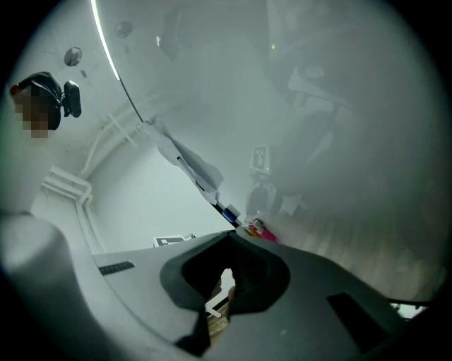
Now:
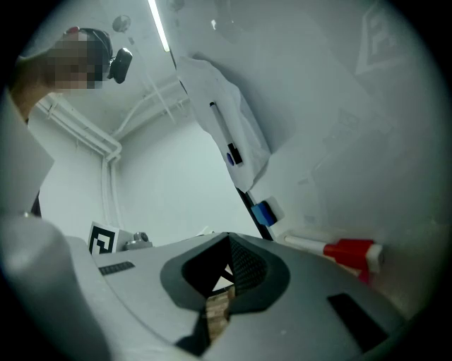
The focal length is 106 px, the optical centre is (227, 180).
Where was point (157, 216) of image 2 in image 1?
[146, 246]
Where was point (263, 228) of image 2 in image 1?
[236, 224]
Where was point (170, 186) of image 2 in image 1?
[150, 213]
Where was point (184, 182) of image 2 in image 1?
[163, 206]
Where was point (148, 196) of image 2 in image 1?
[131, 229]
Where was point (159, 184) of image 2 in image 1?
[139, 214]
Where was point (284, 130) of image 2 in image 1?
[216, 184]
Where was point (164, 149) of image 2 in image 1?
[134, 178]
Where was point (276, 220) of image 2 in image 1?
[236, 217]
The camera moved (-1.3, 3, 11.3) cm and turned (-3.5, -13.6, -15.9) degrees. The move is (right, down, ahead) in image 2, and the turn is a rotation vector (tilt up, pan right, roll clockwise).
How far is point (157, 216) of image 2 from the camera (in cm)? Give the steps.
In image 1: (146, 246)
Lens distortion: too large to triangulate
Depth ≈ 137.4 cm
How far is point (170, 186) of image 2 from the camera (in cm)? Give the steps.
In image 1: (150, 213)
Lens distortion: too large to triangulate
Depth ≈ 150.0 cm
